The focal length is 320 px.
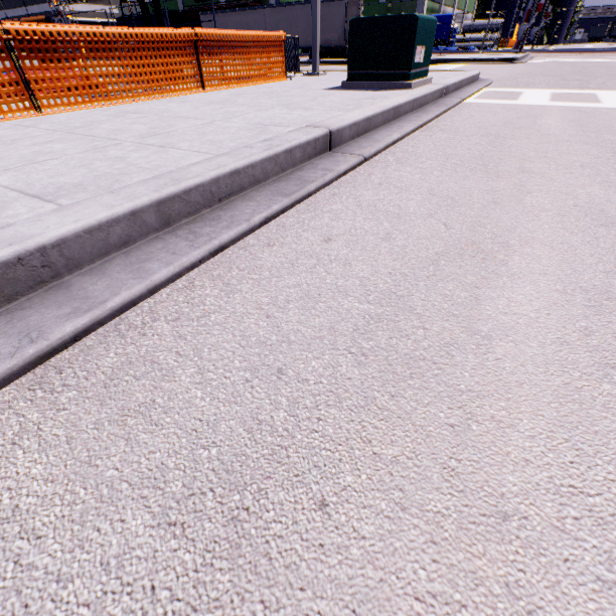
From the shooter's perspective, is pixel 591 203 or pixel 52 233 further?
pixel 591 203

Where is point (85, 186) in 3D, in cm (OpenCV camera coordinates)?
(-145, -79, 208)

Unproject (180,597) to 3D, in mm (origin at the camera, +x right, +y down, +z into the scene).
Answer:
(-278, 632, 700)

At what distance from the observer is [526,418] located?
103cm

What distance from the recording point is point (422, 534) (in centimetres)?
79

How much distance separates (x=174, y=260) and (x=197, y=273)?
135 mm

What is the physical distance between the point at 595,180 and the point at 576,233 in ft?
4.03

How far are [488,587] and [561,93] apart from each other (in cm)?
1018

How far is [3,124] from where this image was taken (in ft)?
13.6

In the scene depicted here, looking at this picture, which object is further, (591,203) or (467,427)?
(591,203)

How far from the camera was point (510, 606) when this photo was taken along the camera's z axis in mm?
684

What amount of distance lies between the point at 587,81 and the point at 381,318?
13.0m

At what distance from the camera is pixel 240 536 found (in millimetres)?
786

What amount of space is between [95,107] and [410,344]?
6.48 meters

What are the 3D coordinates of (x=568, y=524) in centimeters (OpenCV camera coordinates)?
(64, 53, 80)

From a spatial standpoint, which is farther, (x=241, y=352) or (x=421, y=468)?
(x=241, y=352)

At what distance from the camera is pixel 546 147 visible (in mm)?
3643

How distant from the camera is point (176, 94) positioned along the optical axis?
6.32m

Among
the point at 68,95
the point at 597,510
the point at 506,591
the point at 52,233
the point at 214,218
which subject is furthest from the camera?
the point at 68,95

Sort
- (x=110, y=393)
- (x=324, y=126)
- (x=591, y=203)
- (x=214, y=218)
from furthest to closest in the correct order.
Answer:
(x=324, y=126) → (x=591, y=203) → (x=214, y=218) → (x=110, y=393)

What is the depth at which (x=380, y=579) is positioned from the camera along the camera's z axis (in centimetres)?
72

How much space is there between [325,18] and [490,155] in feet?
95.7

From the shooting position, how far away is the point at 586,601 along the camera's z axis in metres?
0.69
